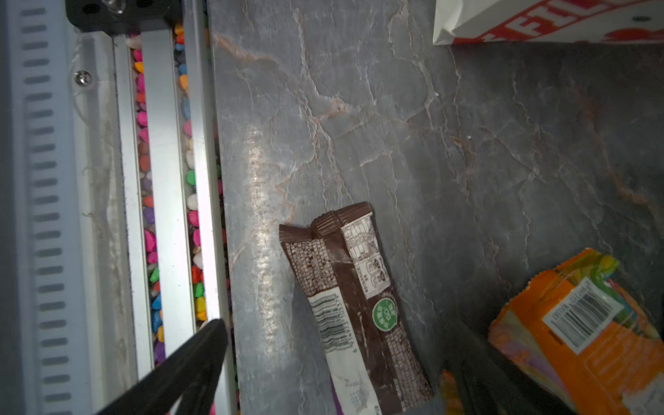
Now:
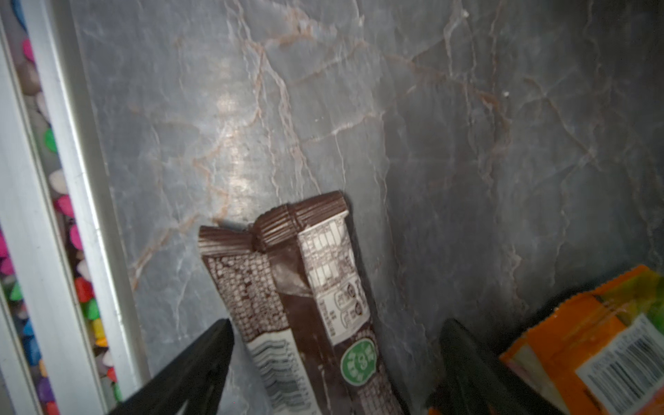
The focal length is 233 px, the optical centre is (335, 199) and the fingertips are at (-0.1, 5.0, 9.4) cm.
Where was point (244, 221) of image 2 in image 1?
[304, 223]
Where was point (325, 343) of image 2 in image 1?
[362, 296]
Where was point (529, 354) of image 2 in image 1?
[511, 314]
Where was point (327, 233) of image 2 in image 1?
[360, 225]
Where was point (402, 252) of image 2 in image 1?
[411, 243]
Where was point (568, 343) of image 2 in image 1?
[537, 303]
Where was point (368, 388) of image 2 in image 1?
[392, 335]
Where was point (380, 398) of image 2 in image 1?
[402, 345]
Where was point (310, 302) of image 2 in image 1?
[351, 267]
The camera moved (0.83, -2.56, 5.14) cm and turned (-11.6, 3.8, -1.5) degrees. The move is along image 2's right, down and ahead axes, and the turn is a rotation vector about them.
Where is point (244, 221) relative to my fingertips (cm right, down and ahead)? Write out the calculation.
In image 1: (304, 223)
Lens distortion: small
Corrected for the turn = (304, 223) rotated by (11.6, -3.8, 1.5) degrees = (288, 175)
Disparity in y = 175 - 221 = -46 px
Pixels from centre = 175 - 199 = -24 px
Depth = (focal length × move down - pixels from centre × move ahead) / disparity = (233 × (-2.56) - (-24) × 5.14) / (-46) = (-596.48 - (-123.36)) / (-46) = -473.12 / (-46) = 10.3 cm
Right of the camera = (x - centre x) × depth / focal length = (244 - 335) × 10.3 / 233 = -4.0 cm
Down from the camera = (y - centre y) × depth / focal length = (221 - 199) × 10.3 / 233 = 1.0 cm
From the fingertips = (right, down, depth) - fingertips = (-4.0, 1.0, 10.3) - (-0.1, 5.0, 9.4) = (-3.9, -4.0, 0.9) cm
Would closing now pinch that exact spot? no
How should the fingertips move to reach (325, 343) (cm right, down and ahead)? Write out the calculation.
In image 1: (362, 296)
Lens distortion: small
Corrected for the turn = (362, 296) rotated by (11.6, -3.8, 1.5) degrees = (343, 244)
Disparity in y = 244 - 343 = -99 px
Pixels from centre = 244 - 199 = 45 px
Depth = (focal length × move down - pixels from centre × move ahead) / disparity = (233 × (-2.56) - 45 × 5.14) / (-99) = (-596.48 - 231.3) / (-99) = -827.78 / (-99) = 8.4 cm
Right of the camera ≈ -0.4 cm
Down from the camera ≈ 4.8 cm
From the fingertips = (right, down, depth) - fingertips = (-0.4, 4.8, 8.4) - (-0.1, 5.0, 9.4) = (-0.3, -0.2, -1.0) cm
Would closing now pinch that exact spot? yes
